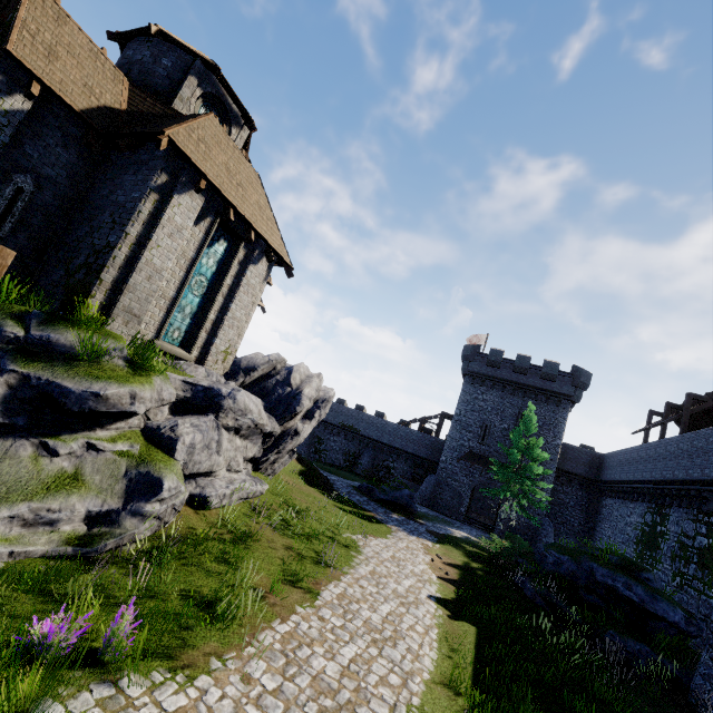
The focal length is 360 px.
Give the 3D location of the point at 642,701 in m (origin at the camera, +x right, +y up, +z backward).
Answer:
(8.19, -9.88, -10.22)

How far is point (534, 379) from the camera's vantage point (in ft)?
114

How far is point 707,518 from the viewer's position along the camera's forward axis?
16172 millimetres

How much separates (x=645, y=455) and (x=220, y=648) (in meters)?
27.7

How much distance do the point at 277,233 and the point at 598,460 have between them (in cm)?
3482

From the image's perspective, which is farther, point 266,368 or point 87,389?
point 266,368

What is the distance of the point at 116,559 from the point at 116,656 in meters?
2.69

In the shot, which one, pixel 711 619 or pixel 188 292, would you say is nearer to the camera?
pixel 188 292

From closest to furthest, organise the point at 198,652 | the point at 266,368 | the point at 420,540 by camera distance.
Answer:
the point at 198,652, the point at 266,368, the point at 420,540

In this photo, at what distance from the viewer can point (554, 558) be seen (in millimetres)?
17172

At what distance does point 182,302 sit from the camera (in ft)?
40.6

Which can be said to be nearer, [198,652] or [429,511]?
[198,652]

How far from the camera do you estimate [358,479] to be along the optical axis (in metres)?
33.5

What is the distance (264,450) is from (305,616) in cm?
790

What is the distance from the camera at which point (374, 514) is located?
846 inches

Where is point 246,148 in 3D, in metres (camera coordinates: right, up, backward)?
(-5.76, 10.90, -18.70)

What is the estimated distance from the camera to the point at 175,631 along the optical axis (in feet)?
19.6

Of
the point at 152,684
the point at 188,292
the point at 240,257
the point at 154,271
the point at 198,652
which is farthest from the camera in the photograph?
the point at 240,257

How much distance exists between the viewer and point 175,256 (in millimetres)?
11344

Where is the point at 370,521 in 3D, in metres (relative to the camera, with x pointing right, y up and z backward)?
(0.76, -9.08, -19.56)

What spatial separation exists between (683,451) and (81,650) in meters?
25.2

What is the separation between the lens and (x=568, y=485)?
3381 cm

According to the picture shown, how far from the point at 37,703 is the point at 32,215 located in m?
11.9
